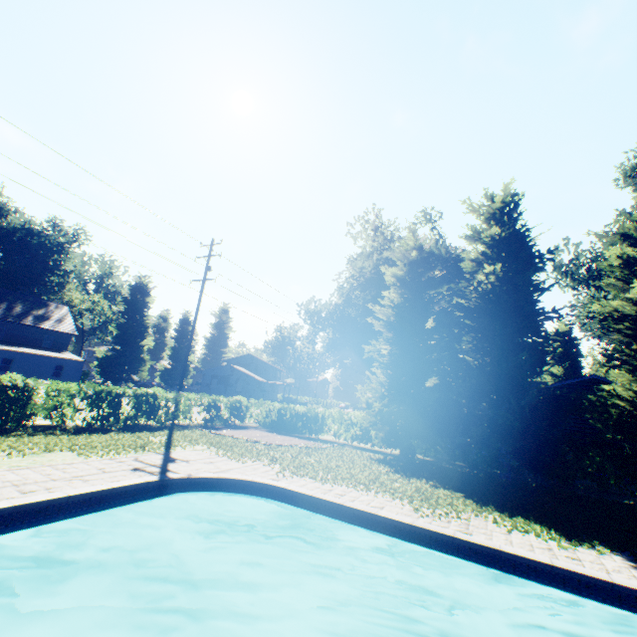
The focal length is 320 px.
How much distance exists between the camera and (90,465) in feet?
27.5

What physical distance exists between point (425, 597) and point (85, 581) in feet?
22.7

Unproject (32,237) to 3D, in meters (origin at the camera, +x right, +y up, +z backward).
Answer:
(-48.26, 13.68, -53.72)

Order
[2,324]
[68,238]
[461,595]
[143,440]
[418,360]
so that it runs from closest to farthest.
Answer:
[461,595]
[143,440]
[418,360]
[2,324]
[68,238]

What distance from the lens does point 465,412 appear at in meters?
15.0

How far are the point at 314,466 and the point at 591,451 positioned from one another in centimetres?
1118

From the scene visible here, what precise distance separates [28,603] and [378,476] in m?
9.07

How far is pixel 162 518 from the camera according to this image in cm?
790

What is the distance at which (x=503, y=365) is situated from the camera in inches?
525

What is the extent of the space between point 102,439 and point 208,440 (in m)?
4.03

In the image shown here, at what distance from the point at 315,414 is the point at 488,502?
464 inches

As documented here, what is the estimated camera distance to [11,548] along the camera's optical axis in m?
5.45

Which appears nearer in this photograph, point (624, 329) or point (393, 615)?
point (393, 615)

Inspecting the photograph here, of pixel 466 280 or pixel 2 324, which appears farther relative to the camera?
pixel 2 324

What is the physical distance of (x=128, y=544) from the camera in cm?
723

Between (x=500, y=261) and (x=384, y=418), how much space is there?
9.15 meters

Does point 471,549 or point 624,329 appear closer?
point 471,549

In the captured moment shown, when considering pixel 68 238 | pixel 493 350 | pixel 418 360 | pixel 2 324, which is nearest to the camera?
pixel 493 350

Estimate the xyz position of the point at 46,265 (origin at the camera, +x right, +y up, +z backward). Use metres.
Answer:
(-42.57, 8.33, -49.81)

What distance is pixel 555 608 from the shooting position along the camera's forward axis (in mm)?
5668

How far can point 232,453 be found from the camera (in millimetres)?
11820

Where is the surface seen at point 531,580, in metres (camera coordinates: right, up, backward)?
(3.96, -4.86, -5.90)

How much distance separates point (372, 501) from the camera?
329 inches
